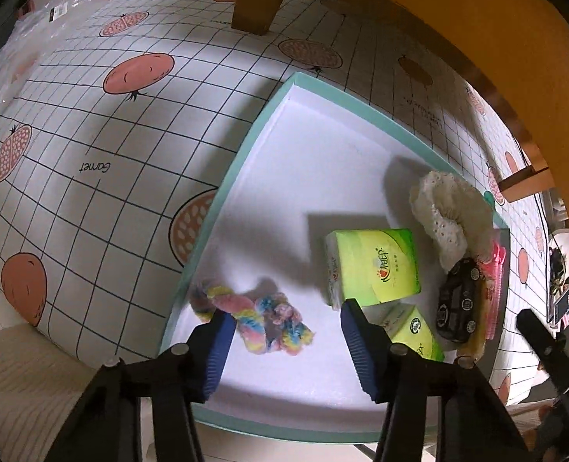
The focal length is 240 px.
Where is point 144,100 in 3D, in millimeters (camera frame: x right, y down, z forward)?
(-115, -110, 152)

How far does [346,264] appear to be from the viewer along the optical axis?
13.2cm

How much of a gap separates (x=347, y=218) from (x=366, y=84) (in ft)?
0.556

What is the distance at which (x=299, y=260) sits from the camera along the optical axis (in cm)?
15.0

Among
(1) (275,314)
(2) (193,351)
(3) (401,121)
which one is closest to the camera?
(2) (193,351)

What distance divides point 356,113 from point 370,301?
0.145 m

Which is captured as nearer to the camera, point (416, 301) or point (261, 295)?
point (261, 295)

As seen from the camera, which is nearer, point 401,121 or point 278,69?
point 278,69

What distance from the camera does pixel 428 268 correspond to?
0.177 metres

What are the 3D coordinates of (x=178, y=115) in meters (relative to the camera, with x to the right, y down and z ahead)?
(-0.081, -0.090, 0.156)

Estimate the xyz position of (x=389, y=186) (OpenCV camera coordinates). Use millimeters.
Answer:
(87, -38, 184)

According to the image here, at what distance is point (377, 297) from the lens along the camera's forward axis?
0.439 ft

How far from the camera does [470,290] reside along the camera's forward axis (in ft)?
0.488

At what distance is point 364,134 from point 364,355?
17.6 centimetres

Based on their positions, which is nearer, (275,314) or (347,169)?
(275,314)

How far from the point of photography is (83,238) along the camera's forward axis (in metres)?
0.119

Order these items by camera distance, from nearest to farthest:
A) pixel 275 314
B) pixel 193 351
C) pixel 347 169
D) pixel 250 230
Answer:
pixel 193 351 → pixel 275 314 → pixel 250 230 → pixel 347 169

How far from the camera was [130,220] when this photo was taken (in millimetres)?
132

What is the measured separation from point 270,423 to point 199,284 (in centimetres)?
10.2

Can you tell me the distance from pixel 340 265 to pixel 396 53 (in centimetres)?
36.0

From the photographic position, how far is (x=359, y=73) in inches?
8.69

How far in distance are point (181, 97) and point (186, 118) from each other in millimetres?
25

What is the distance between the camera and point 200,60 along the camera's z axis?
173 mm
